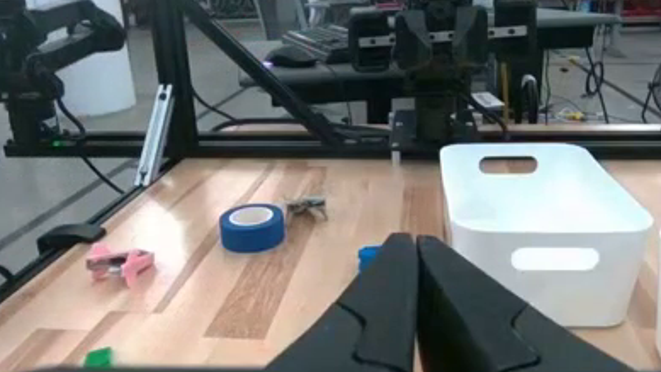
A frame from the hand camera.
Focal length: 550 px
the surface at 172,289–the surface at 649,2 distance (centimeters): 479
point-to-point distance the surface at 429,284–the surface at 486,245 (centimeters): 30
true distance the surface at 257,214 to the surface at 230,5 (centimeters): 400
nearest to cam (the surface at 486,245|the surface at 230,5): surface at 486,245
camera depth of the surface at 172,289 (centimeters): 48
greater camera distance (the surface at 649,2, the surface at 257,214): surface at 649,2
